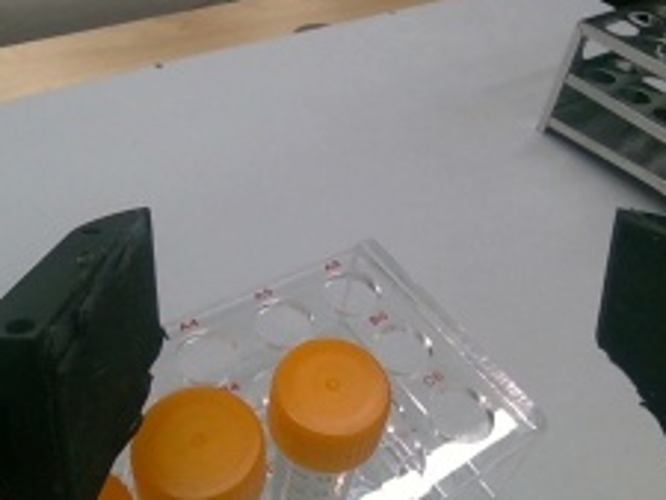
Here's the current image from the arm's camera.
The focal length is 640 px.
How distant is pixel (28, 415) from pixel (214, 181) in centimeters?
About 27.4 centimeters.
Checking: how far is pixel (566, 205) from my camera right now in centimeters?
About 35.4 centimeters.
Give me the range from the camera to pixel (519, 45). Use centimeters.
About 48.9 centimeters.
